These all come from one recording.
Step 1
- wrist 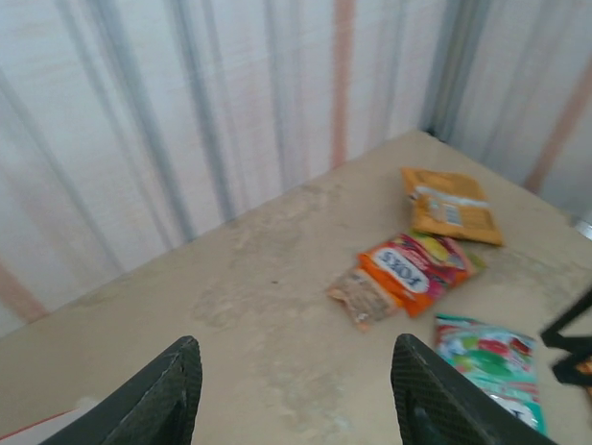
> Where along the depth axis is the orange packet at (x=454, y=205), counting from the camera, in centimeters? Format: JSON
{"answer_cm": 66.7}
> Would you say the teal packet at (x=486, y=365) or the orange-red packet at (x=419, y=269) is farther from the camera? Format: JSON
{"answer": "orange-red packet"}
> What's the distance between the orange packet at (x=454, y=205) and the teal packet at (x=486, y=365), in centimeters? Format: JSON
{"answer_cm": 29.0}
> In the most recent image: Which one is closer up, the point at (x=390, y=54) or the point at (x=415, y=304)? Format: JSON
{"answer": "point at (x=415, y=304)"}
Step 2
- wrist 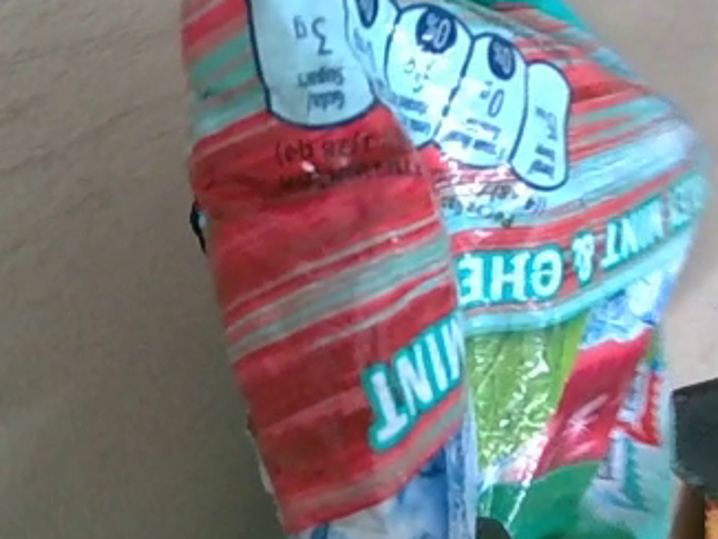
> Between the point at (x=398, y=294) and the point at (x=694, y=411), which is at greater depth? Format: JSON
{"answer": "point at (x=694, y=411)"}
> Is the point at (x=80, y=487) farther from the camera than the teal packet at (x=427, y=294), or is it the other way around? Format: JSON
{"answer": "point at (x=80, y=487)"}
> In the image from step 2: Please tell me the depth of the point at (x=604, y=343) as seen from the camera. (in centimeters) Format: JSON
{"answer_cm": 11.3}
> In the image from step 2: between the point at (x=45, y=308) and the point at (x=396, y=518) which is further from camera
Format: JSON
{"answer": "point at (x=45, y=308)"}
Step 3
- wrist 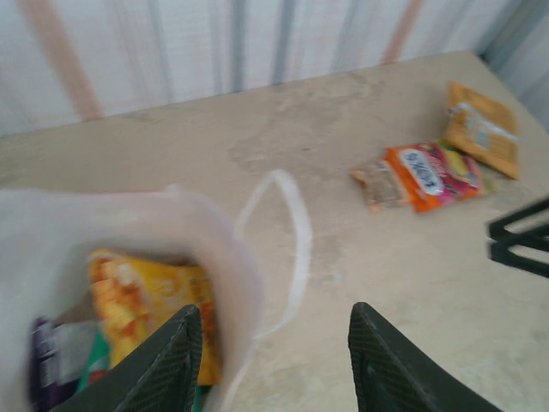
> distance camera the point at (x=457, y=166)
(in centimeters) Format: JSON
{"answer_cm": 58.7}
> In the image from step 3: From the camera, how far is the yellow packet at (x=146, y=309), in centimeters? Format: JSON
{"answer_cm": 31.6}
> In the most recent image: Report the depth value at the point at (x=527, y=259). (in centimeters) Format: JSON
{"answer_cm": 24.3}
